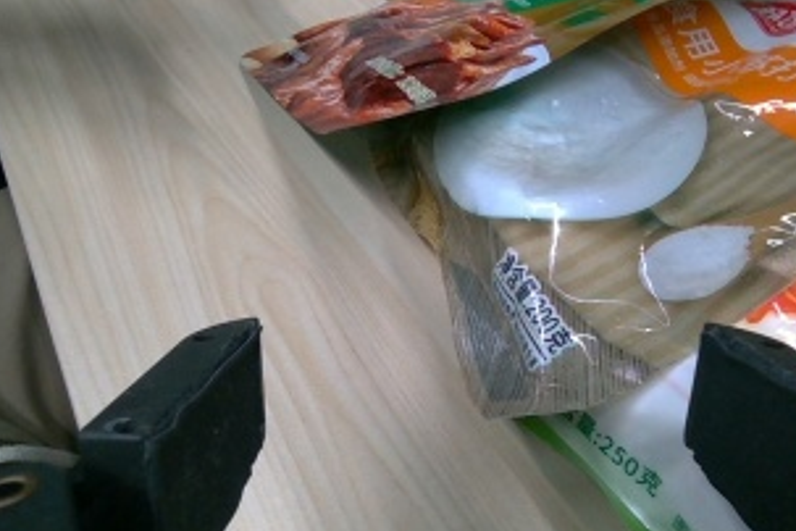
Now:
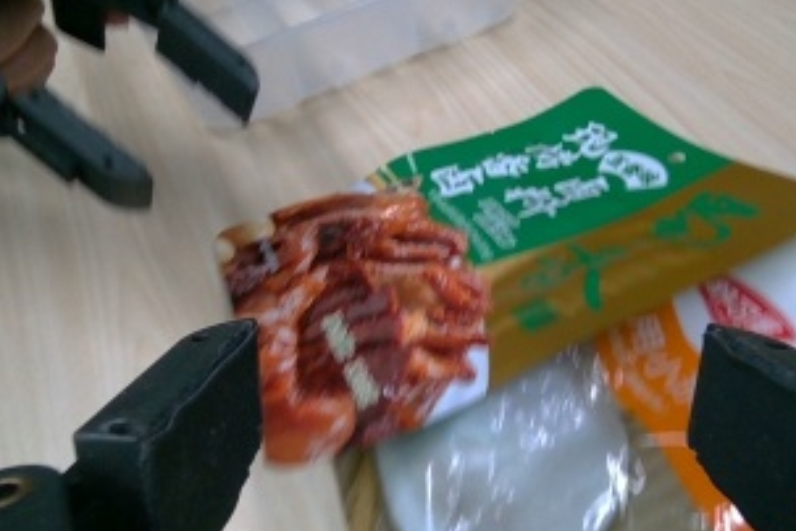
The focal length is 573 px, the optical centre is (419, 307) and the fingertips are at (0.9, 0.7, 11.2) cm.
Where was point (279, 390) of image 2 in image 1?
[331, 113]
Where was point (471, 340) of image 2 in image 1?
[523, 45]
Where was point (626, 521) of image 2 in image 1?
[713, 162]
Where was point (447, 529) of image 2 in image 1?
[527, 185]
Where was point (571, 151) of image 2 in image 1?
out of view
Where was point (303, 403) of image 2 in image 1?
[358, 113]
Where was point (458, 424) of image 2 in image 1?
[522, 115]
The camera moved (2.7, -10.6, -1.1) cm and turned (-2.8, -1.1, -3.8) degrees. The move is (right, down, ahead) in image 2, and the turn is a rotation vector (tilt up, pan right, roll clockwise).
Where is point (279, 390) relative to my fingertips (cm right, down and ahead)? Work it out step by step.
Same point in image 1: (331, 113)
Lens distortion: small
With the camera's turn undone = (331, 113) rotated by (2.8, 1.1, 3.8) degrees = (355, 77)
Parallax in y = 77 − 390 = -313 px
Pixels from centre = 77 − 307 = -230 px
Depth = (focal length × move down − pixels from centre × move ahead) / parallax = (573 × (-10.6) − (-230) × (-1.1)) / (-313) = (-6073.8 − 253) / (-313) = -6326.8 / (-313) = 20.2 cm
Right of the camera = (x − centre x) × depth / focal length = (279 − 419) × 20.2 / 573 = -4.9 cm
Down from the camera = (y − centre y) × depth / focal length = (390 − 307) × 20.2 / 573 = 2.9 cm
Offset = (right, down, depth) − fingertips = (-4.9, 2.9, 20.2) − (0.9, 0.7, 11.2) = (-5.8, 2.2, 9.0) cm
Between the fingers? no
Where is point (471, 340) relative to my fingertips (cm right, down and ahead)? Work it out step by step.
Same point in image 1: (523, 45)
Lens distortion: small
With the camera's turn undone = (523, 45) rotated by (2.8, 1.1, 3.8) degrees = (556, 17)
Parallax in y = 17 − 340 = -323 px
Pixels from centre = 17 − 307 = -290 px
Depth = (focal length × move down − pixels from centre × move ahead) / parallax = (573 × (-10.6) − (-290) × (-1.1)) / (-323) = (-6073.8 − 319) / (-323) = -6392.8 / (-323) = 19.8 cm
Right of the camera = (x − centre x) × depth / focal length = (471 − 419) × 19.8 / 573 = 1.8 cm
Down from the camera = (y − centre y) × depth / focal length = (340 − 307) × 19.8 / 573 = 1.1 cm
Offset = (right, down, depth) − fingertips = (1.8, 1.1, 19.8) − (0.9, 0.7, 11.2) = (0.9, 0.4, 8.6) cm
Between the fingers? no
